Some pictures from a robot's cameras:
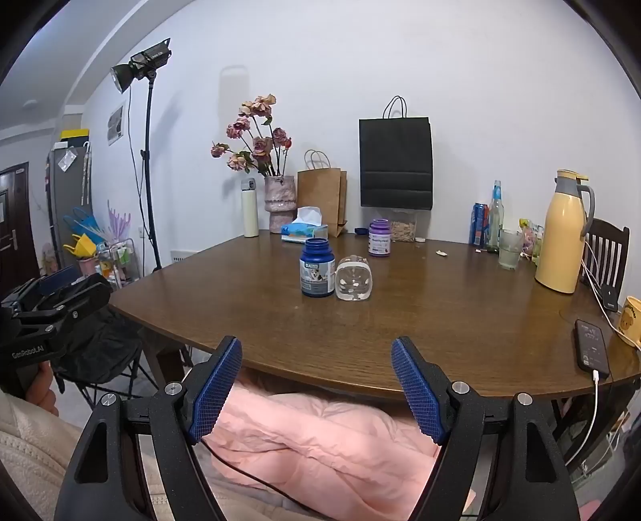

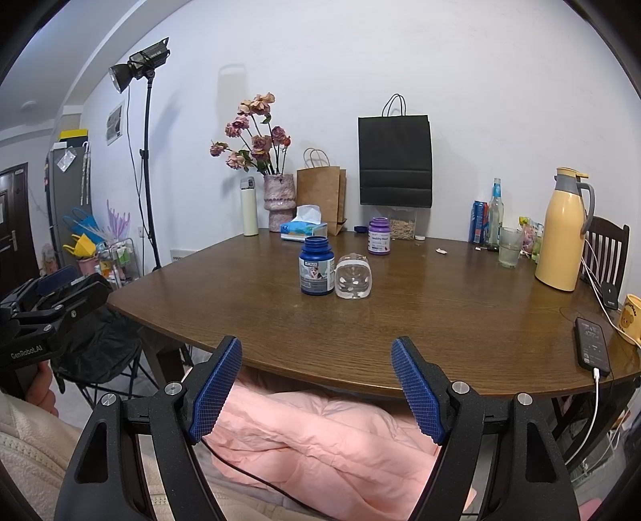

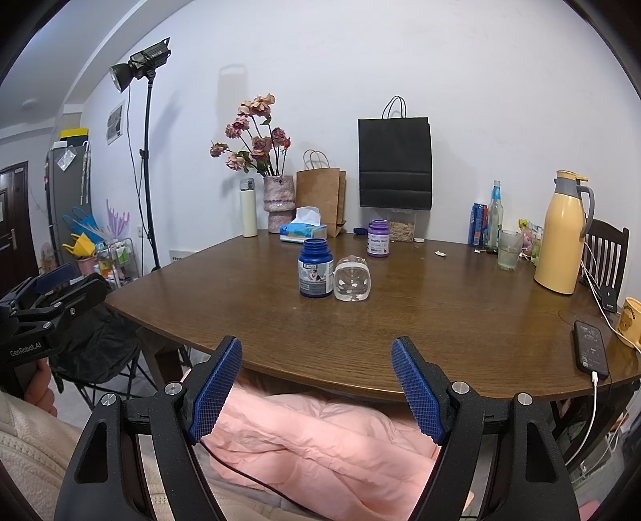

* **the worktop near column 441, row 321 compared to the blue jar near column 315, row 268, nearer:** the worktop
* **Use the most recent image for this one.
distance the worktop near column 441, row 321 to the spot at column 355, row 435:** 0.223 m
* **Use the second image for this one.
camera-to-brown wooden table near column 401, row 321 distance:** 0.352 m
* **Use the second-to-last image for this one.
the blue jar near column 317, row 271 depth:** 0.425 m
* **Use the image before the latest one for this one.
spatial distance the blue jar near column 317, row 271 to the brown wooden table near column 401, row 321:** 0.164 m
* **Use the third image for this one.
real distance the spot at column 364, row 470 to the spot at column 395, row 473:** 0.034 m
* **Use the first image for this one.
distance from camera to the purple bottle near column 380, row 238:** 0.653 m
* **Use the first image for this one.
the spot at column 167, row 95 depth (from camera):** 1.067 m
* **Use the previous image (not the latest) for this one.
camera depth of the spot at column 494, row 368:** 0.229 m
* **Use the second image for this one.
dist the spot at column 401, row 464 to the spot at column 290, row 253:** 0.593 m
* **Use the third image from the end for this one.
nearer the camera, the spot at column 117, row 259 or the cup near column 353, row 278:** the cup near column 353, row 278
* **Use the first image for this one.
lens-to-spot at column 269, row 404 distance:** 0.264 m
